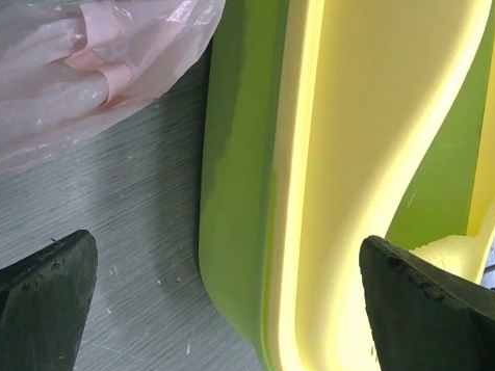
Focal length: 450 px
<question>Give me the fingertip distance to the pinkish bag at pixel (42, 73).</question>
<answer>9.0cm.</answer>
<question>what is distance of the litter box at pixel (394, 58) to the camera</question>
<answer>18.2cm.</answer>
<question>Where is the litter box at pixel (394, 58) left-right relative to the gripper fingers, and how far?</question>
<answer>Right: 6.8cm.</answer>
